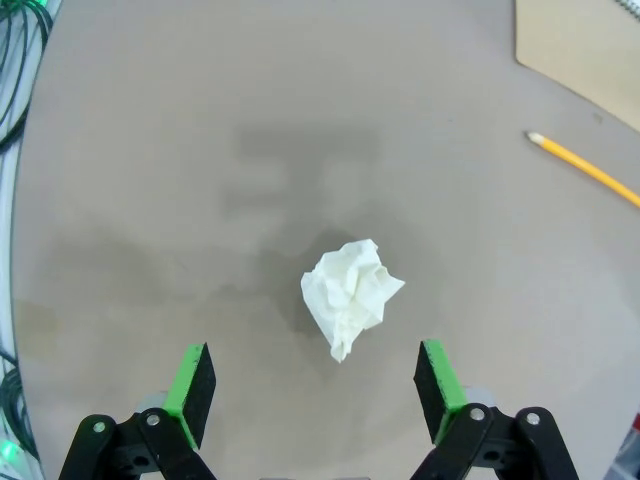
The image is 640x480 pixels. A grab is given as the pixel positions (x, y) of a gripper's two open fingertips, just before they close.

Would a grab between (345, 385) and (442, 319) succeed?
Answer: No

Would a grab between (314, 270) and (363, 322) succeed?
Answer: No

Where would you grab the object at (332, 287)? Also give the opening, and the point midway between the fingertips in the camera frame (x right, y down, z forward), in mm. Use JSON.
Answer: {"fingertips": [[298, 326], [402, 253]], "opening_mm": 71, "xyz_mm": [17, 22, 201]}

